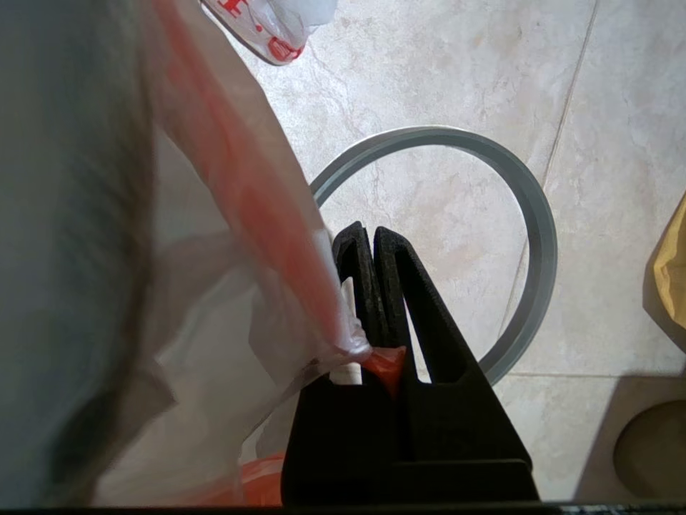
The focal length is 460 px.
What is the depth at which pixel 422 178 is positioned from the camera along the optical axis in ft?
1.221

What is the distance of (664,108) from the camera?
1.397 feet

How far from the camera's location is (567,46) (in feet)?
1.229

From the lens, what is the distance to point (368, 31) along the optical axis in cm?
32.4

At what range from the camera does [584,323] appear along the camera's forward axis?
1.569 feet

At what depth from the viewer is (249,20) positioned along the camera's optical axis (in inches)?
11.22

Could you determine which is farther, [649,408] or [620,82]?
[649,408]

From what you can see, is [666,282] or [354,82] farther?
[666,282]

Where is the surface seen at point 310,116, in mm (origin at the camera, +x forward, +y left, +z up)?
(331, 24, 101)

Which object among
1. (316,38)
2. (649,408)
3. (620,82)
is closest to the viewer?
(316,38)

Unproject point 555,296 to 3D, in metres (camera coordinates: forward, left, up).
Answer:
(0.454, -0.208, -0.038)

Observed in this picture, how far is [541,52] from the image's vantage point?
0.369m

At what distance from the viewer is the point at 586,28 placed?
1.228 ft

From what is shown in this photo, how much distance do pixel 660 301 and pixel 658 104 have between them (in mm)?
214

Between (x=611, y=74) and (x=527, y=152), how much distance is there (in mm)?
100

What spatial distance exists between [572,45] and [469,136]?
11.5cm

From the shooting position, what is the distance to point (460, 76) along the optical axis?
1.164ft

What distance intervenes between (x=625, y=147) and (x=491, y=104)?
0.154 m

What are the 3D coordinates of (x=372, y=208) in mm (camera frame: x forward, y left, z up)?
(369, -23, 39)

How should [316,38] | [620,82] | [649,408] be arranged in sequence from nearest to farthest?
[316,38] → [620,82] → [649,408]

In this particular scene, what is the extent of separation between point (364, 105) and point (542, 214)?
193 mm

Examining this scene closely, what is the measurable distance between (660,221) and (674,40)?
6.67 inches
